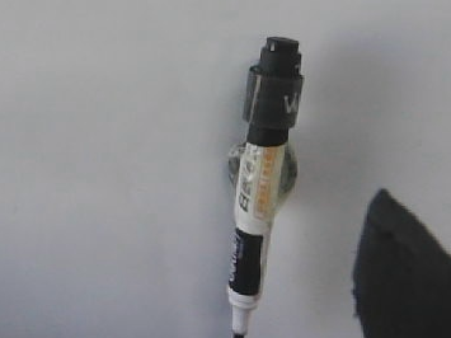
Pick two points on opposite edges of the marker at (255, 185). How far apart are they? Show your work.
Real span ≈ 12.0 cm
Opposite edges: (232, 307), (283, 38)
Apparent span = sqrt((283 - 232)^2 + (307 - 38)^2) = 274 px
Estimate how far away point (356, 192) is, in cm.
27.4
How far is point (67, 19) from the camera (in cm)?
27.8
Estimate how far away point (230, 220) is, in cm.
28.9
